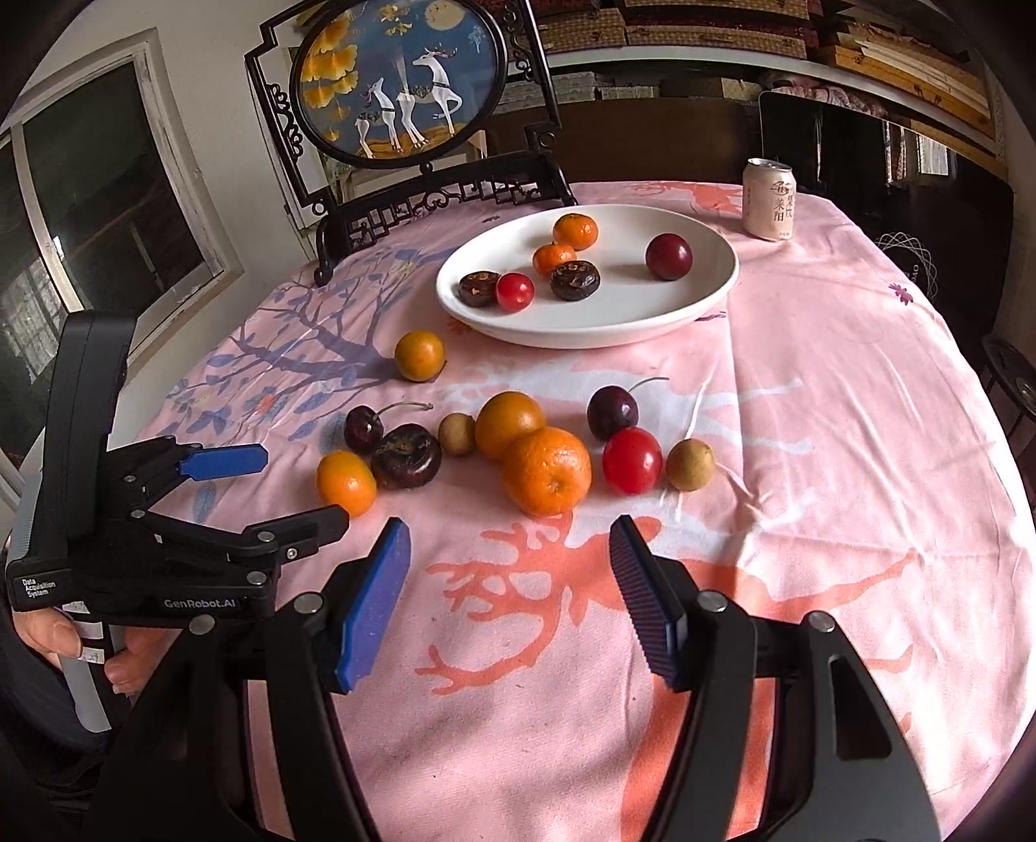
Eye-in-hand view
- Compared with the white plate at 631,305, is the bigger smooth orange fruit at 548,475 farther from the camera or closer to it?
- closer
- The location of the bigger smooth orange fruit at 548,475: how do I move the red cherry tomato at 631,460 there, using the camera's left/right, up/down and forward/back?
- left by 38 millimeters, down by 5 millimeters, back by 6 millimeters
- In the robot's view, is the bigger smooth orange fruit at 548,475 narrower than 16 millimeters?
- no
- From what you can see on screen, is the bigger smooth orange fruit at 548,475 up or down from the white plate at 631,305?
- down
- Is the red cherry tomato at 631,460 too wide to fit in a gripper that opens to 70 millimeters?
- no
